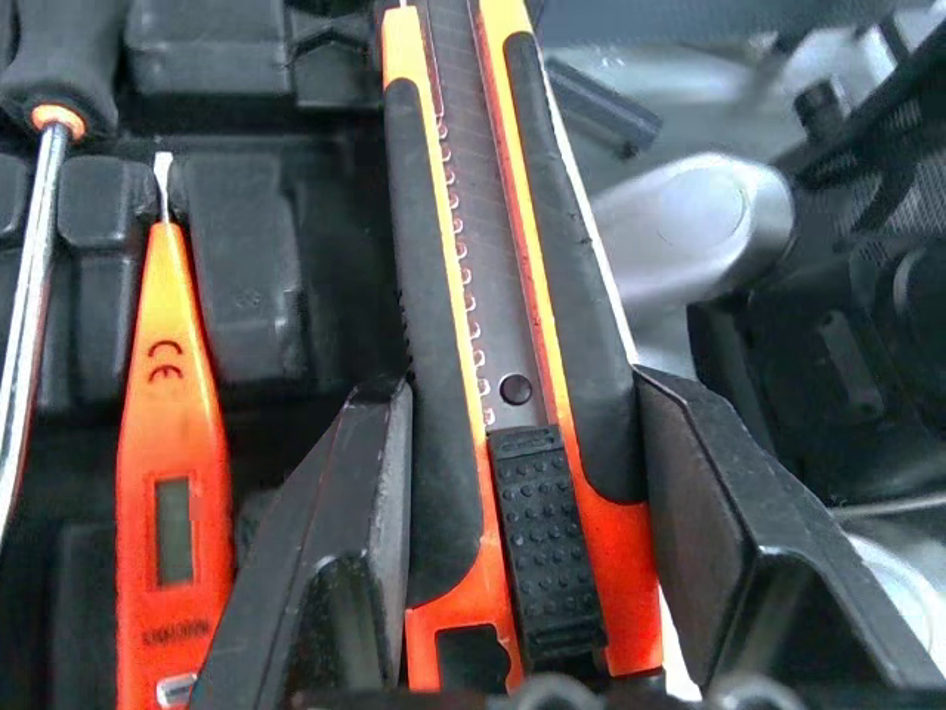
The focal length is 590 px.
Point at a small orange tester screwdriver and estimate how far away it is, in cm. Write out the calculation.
Pixel: (172, 477)
Endpoints: (121, 431), (222, 430)
Apparent span = sqrt((222 - 121)**2 + (431 - 430)**2) = 101 px
Physical span ~ 1.6 cm
Depth = focal length * physical span / apparent span = 590 * 1.6 / 101 = 9.3 cm
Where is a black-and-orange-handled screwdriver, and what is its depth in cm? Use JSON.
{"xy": [56, 80], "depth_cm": 11.3}
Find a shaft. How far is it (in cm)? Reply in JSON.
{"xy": [27, 324], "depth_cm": 9.7}
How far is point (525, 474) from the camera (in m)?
0.089
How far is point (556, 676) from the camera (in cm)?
7.9
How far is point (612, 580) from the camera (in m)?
0.084
